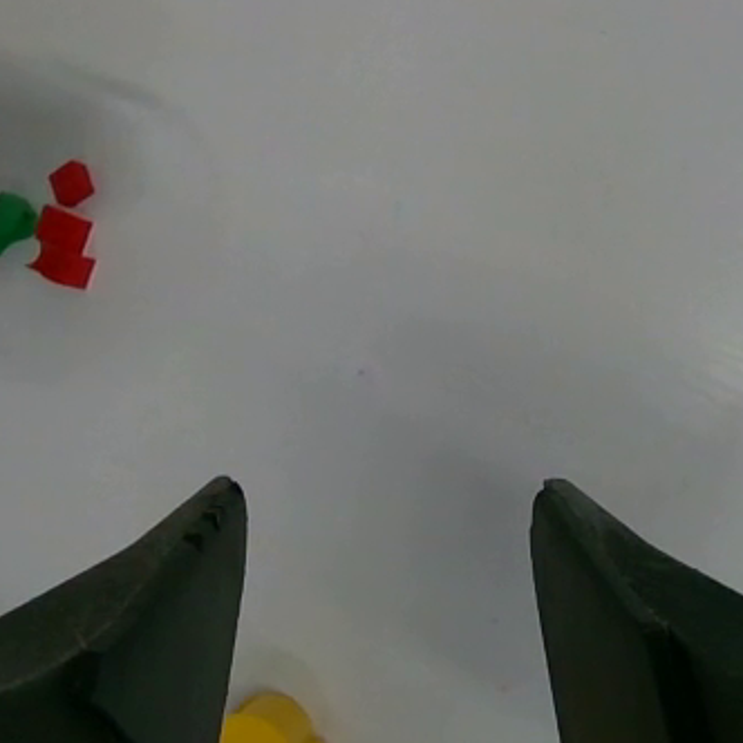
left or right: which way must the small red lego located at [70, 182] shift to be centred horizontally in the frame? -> right
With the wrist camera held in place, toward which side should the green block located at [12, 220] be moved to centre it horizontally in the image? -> right
